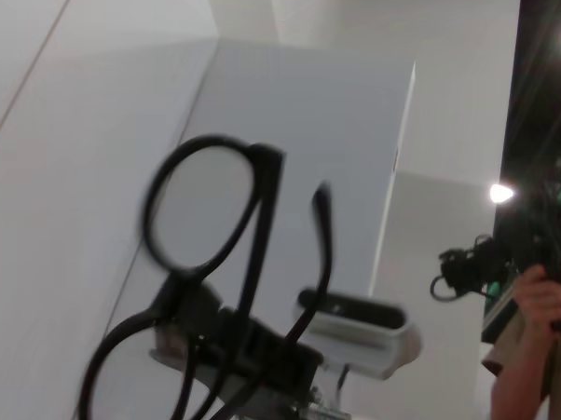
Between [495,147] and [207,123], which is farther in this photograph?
[495,147]

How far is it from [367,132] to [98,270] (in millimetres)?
493

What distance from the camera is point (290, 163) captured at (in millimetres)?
958

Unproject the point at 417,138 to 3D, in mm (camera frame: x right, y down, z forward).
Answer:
(534, -280, 2220)

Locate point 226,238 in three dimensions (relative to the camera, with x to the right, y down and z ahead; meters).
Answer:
(-0.085, 0.046, 0.903)

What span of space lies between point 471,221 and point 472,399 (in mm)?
648

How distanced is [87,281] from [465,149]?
1741 mm

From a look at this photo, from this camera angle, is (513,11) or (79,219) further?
(513,11)

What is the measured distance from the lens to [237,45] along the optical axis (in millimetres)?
1082

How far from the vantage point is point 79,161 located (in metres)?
0.72

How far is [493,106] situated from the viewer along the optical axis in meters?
2.27

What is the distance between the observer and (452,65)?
2366 mm

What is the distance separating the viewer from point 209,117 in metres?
1.00

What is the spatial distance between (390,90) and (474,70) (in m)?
1.51

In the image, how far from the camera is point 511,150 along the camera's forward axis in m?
4.67

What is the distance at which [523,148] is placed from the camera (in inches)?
181.39

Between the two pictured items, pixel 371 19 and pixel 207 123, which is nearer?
pixel 207 123
